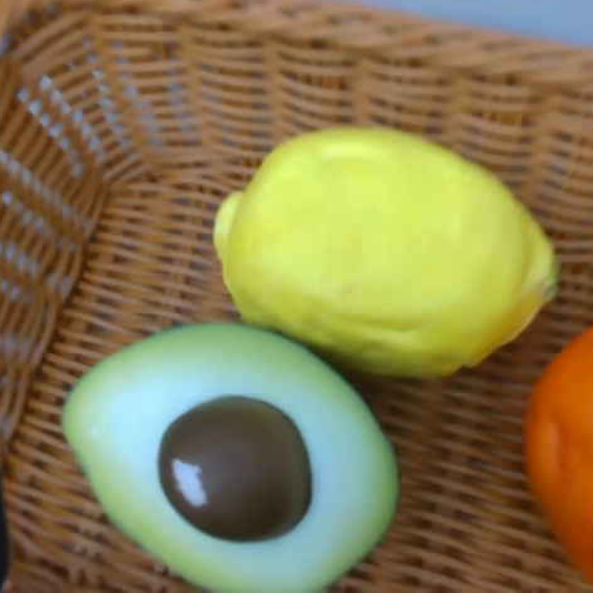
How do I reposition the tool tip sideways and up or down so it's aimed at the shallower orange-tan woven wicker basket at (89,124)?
6.2 centimeters left and 3.5 centimeters up
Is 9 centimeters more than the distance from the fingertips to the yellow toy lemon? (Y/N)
Y
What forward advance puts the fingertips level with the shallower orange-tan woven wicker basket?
13.3 centimeters
